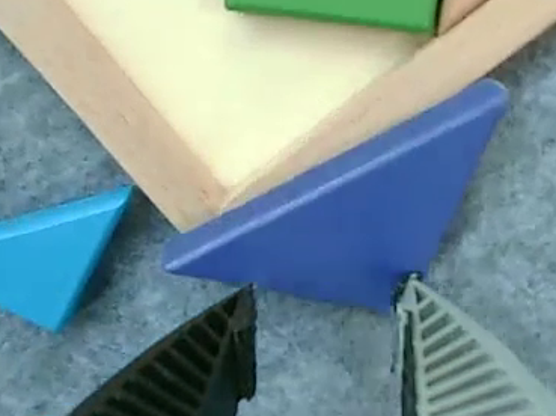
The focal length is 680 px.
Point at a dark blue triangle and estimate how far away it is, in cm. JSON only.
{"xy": [339, 217], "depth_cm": 12.1}
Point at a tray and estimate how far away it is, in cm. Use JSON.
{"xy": [24, 0], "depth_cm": 11.9}
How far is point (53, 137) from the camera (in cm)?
13.5
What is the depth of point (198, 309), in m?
0.15
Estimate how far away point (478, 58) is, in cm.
11.7
